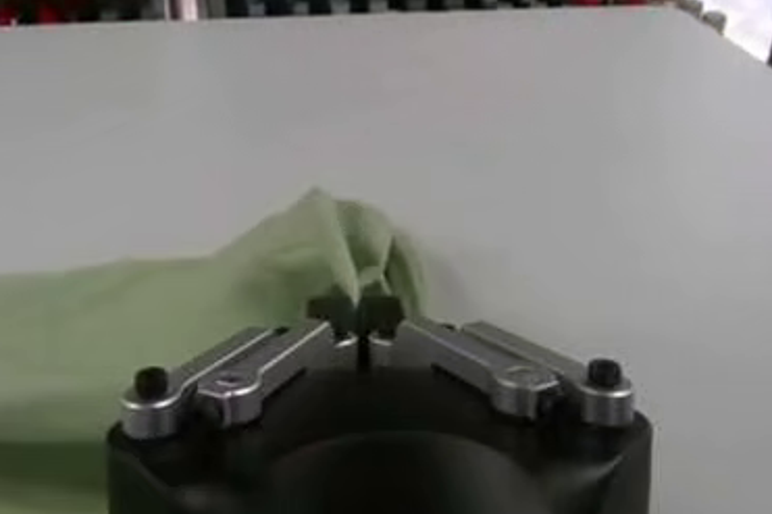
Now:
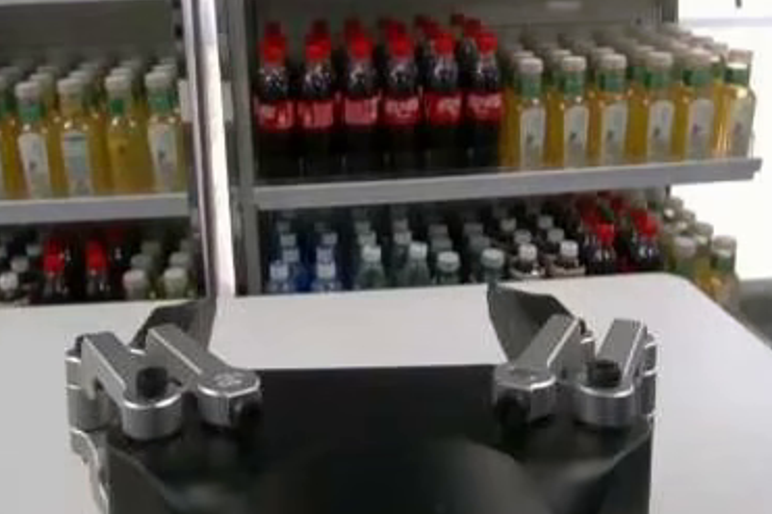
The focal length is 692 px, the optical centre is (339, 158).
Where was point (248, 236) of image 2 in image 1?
[214, 0]
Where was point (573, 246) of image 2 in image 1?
hidden
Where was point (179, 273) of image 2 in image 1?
hidden
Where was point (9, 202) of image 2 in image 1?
out of view
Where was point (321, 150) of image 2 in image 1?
out of view
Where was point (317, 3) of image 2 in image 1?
out of view
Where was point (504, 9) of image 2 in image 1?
out of view
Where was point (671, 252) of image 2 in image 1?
hidden
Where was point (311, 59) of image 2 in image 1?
out of view
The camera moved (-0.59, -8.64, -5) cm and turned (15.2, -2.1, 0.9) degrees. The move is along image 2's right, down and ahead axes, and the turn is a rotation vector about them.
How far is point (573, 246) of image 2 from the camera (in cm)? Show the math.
In image 1: hidden, so can't triangulate
Estimated depth ≈ 122.5 cm
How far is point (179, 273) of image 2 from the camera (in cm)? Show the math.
In image 1: hidden, so can't triangulate
Estimated depth ≈ 121.6 cm
